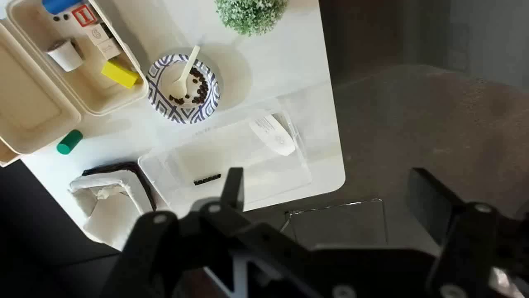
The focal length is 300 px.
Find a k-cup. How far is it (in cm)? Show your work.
Location: (66, 56)
Endpoints: (57, 63), (74, 47)
Size in pixels = √((74 - 57)² + (63 - 47)²) = 23 px
Actual size ≈ 4.3 cm
Distance from the camera = focal length × actual size / size in pixels = 300 × 4.3 / 23 = 56.1 cm
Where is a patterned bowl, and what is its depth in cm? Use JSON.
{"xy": [182, 114], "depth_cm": 66.9}
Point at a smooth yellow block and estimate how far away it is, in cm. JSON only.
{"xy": [120, 74], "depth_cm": 60.5}
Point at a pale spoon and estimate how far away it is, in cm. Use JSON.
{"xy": [187, 70], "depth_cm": 61.0}
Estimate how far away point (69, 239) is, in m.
2.075
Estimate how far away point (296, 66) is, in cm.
64.9
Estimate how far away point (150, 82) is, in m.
0.618
